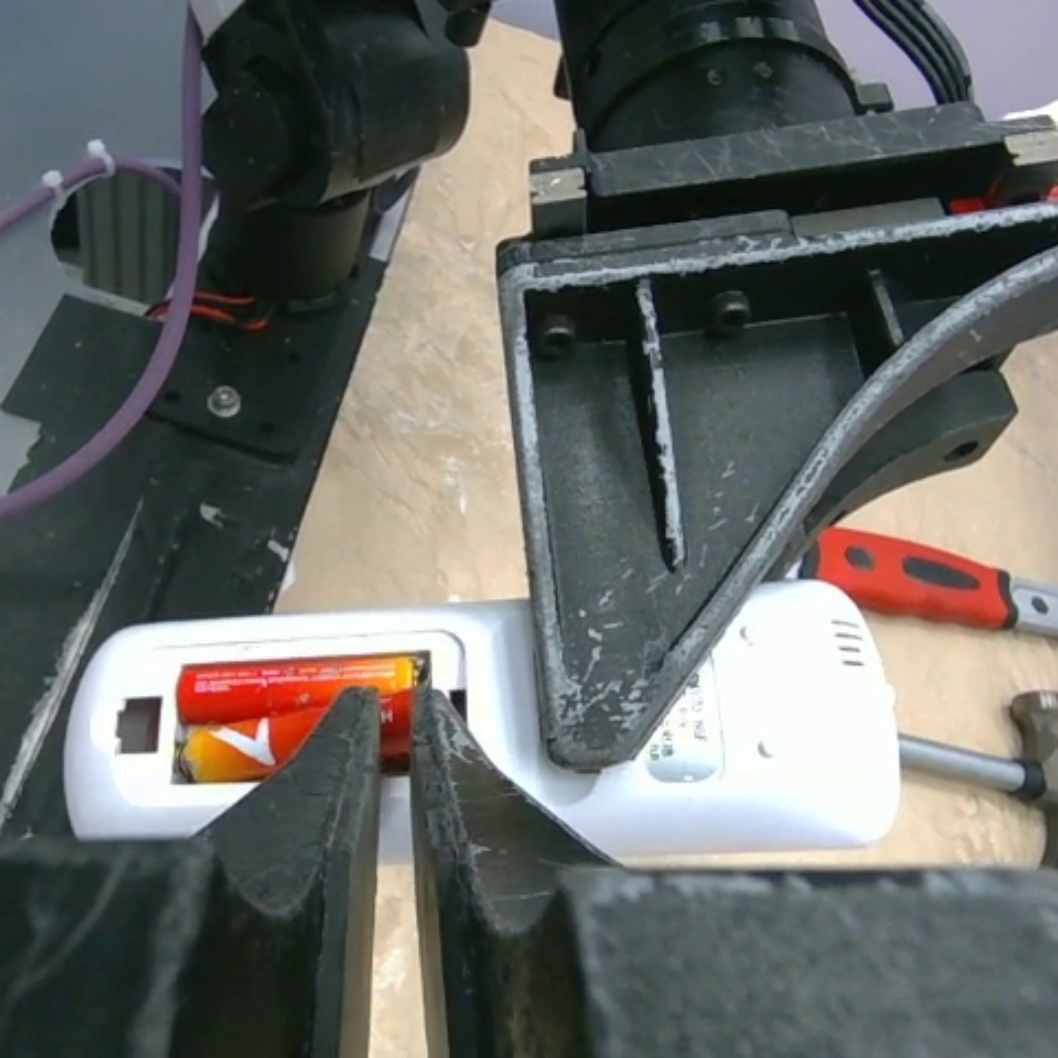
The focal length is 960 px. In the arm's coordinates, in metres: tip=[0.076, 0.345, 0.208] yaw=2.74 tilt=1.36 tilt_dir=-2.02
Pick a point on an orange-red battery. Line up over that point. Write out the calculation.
Orange-red battery: pixel (230, 693)
Going straight down, the gripper lands at: (272, 919)
Offset right in the picture ≈ -0.026 m
Offset up in the picture ≈ 0.007 m
Picture right, in the arm's axes = (cos(yaw), sin(yaw)) = (cos(2.74), sin(2.74)) = (-0.920, 0.391)
Picture up, in the arm's axes = (-sin(yaw), cos(yaw)) = (-0.391, -0.920)
Move = offset right · picture right + offset up · picture up = -0.026 · (-0.920, 0.391) + 0.007 · (-0.391, -0.920) = (0.021, -0.017) m
New position = tip + move = (0.076, 0.345) + (0.021, -0.017) = (0.097, 0.328) m
Distance to move = √(0.021² + (-0.017)²) = 0.027 m
Lined up before moving (within 0.02 m)? 0.027 ≥ 0.02, so no
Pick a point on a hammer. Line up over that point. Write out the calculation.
Hammer: pixel (1041, 781)
Going straight down, the gripper lands at: (272, 919)
Offset right in the picture ≈ 0.303 m
Offset up in the picture ≈ 0.060 m
Picture right, in the arm's axes = (cos(yaw), sin(yaw)) = (cos(2.74), sin(2.74)) = (-0.920, 0.391)
Picture up, in the arm's axes = (-sin(yaw), cos(yaw)) = (-0.391, -0.920)
Move = offset right · picture right + offset up · picture up = 0.303 · (-0.920, 0.391) + 0.060 · (-0.391, -0.920) = (-0.302, 0.063) m
New position = tip + move = (0.076, 0.345) + (-0.302, 0.063) = (-0.226, 0.408) m
Distance to move = √((-0.302)² + 0.063²) = 0.309 m
Lined up before moving (within 0.02 m)? 0.309 ≥ 0.02, so no
